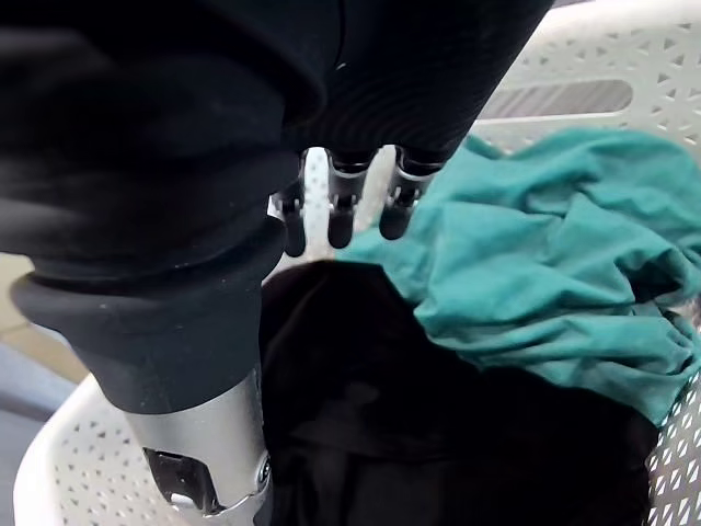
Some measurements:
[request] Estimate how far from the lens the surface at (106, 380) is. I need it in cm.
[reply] 6.2 centimetres
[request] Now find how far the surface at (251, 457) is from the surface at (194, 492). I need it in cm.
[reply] 1.5 centimetres
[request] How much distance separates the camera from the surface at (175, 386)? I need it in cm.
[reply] 6.5 centimetres
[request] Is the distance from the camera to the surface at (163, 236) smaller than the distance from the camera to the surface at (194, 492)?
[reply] yes
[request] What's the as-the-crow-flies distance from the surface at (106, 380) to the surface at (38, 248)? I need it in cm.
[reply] 3.0 centimetres
